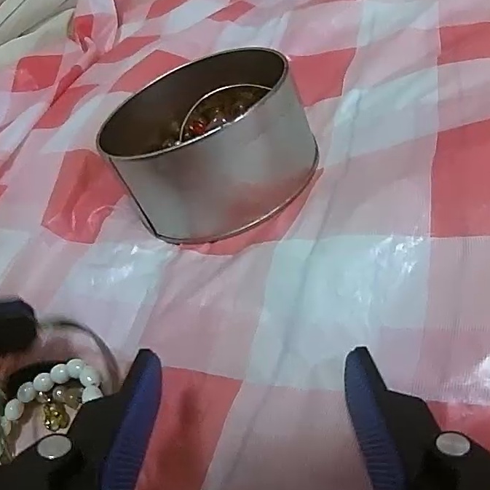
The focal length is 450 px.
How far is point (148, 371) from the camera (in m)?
0.112
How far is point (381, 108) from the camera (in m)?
0.202
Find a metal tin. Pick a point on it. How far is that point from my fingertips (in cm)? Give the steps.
Where the fingertips would meet: pixel (257, 374), depth ≈ 12.9 cm
Metal tin: pixel (208, 188), depth ≈ 18.1 cm
Ahead = object depth - fingertip depth = 18.1 - 12.9 = 5.2 cm
Right of the fingertips ≈ -2.0 cm
Down from the fingertips ≈ -6.2 cm
Straight-line distance = √(ahead² + right² + down²) = √(5.2² + (-2.0)² + (-6.2)²) = 8.3 cm
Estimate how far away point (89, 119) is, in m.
0.271
